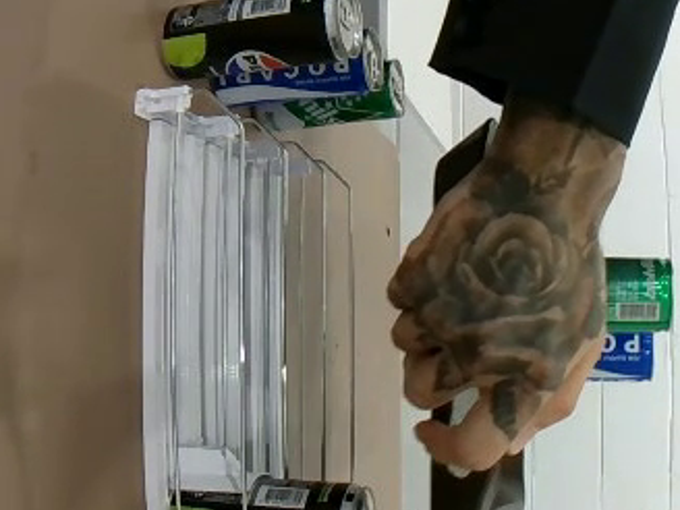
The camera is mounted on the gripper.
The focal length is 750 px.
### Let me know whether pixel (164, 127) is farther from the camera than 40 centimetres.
Yes.

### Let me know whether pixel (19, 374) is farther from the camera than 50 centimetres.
No.

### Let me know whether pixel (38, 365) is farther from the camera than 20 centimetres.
Yes.

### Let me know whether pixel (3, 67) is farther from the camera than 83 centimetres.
No.

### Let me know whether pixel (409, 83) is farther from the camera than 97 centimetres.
Yes.

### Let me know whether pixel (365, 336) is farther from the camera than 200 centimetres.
No.

